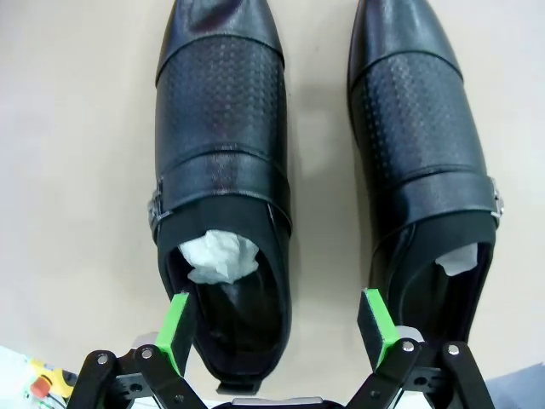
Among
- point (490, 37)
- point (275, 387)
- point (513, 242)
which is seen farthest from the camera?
point (275, 387)

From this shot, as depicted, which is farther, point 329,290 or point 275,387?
point 275,387

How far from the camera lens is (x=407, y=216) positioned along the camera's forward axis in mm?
144

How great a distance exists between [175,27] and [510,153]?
0.277 metres

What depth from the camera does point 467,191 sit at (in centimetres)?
13.2

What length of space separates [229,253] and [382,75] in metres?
0.138

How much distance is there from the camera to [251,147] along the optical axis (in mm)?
146

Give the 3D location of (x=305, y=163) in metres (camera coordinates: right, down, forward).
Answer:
(0.023, -0.034, 0.219)

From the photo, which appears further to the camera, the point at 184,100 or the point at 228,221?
the point at 184,100

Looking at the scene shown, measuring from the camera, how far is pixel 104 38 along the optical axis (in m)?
0.194

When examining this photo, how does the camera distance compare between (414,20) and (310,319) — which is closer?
(414,20)

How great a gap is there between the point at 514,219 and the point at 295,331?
230mm

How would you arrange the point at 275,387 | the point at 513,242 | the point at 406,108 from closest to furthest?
1. the point at 406,108
2. the point at 513,242
3. the point at 275,387

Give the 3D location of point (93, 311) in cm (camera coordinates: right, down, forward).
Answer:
(-18.1, 10.1, 26.4)

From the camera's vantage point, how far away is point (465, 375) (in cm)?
7.4

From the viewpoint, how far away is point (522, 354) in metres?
0.271

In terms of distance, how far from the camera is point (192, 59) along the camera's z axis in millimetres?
157

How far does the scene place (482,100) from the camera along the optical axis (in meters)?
0.198

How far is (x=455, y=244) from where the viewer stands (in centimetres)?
12.8

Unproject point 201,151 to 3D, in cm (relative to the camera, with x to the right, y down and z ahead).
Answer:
(-3.4, -2.9, 14.3)

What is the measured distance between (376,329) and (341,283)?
0.454ft

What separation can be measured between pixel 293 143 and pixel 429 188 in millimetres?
105

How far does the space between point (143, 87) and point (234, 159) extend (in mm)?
124
